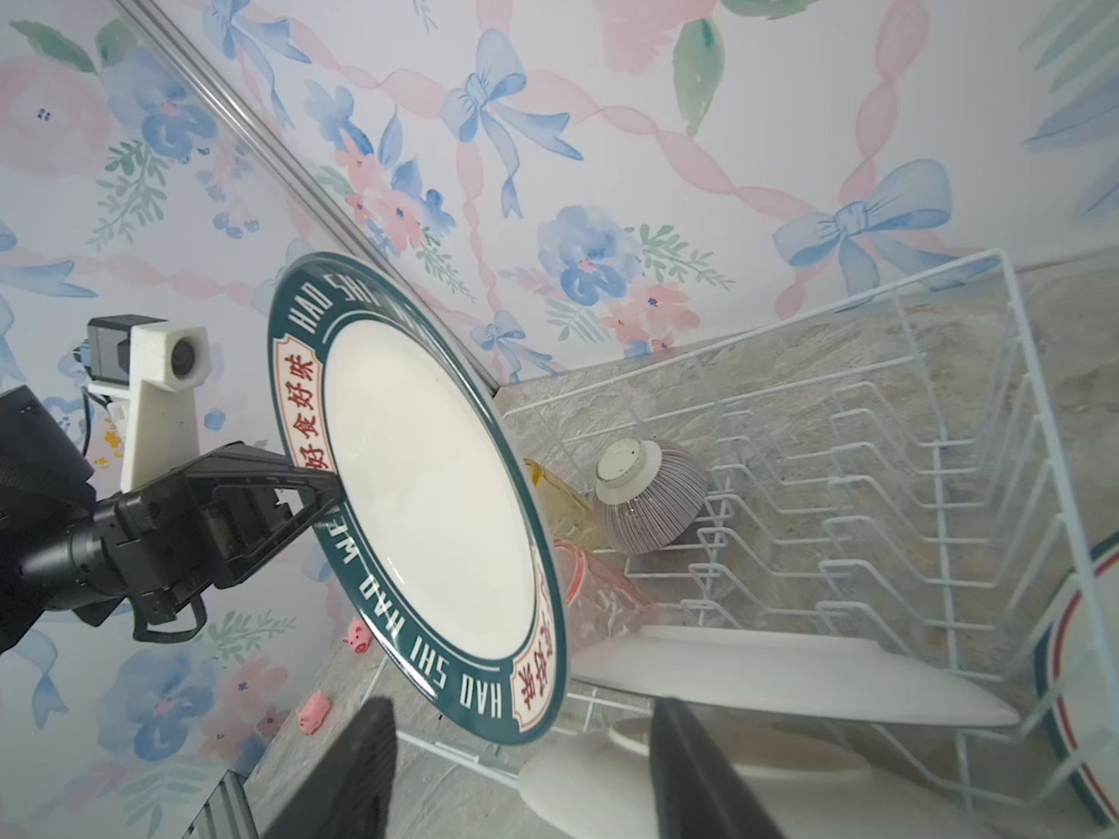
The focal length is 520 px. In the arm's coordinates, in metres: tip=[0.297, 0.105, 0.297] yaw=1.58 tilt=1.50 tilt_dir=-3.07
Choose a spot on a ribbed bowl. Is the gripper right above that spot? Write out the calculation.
Ribbed bowl: at (650, 518)
Where the gripper would land: below the image
Error right in the image ≈ -0.033 m
Error up in the image ≈ 0.282 m
Image right, in the arm's axes = (cos(yaw), sin(yaw)) = (cos(1.58), sin(1.58)) = (-0.009, 1.000)
Image up, in the arm's axes = (-sin(yaw), cos(yaw)) = (-1.000, -0.009)
Move = error right * image right + error up * image up = -0.033 * (-0.009, 1.000) + 0.282 * (-1.000, -0.009) = (-0.282, -0.036) m
Target = tip + move = (0.297, 0.105) + (-0.282, -0.036) = (0.015, 0.069) m
Length of the move = sqrt((-0.282)^2 + (-0.036)^2) = 0.284 m
Lined up (within 0.02 m)? 0.284 >= 0.02, so no
